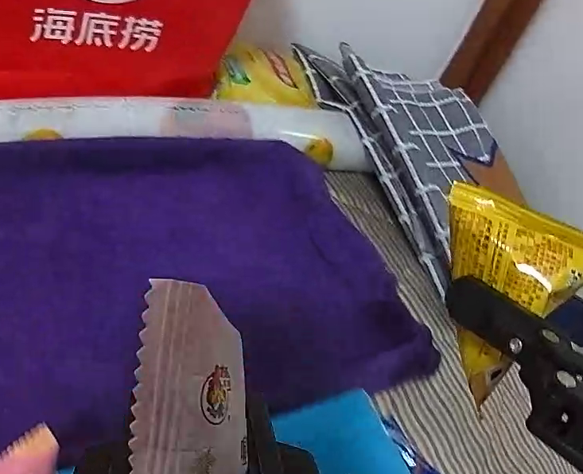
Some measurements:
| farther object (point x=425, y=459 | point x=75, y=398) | point x=425, y=459 |
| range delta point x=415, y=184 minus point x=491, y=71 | -265 millimetres |
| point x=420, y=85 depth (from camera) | 608 millimetres |
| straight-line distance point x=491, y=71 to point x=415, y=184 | 398 millimetres |
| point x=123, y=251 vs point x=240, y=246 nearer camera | point x=123, y=251 |
